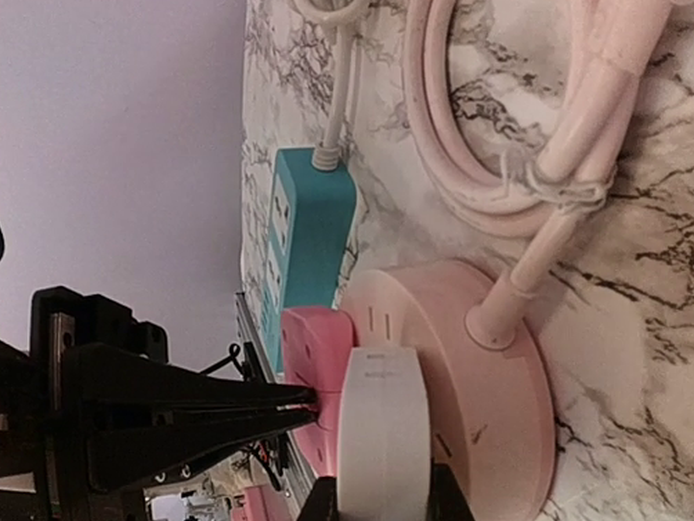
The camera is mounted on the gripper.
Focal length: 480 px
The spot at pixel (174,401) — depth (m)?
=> 0.147 m
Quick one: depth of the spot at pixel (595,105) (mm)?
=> 76 mm
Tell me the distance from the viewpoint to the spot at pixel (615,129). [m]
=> 0.078 m
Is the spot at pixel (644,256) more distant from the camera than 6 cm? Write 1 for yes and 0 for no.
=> 1
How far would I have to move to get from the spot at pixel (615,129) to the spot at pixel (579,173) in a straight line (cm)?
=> 1.2 cm
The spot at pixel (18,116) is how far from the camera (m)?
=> 0.521 m
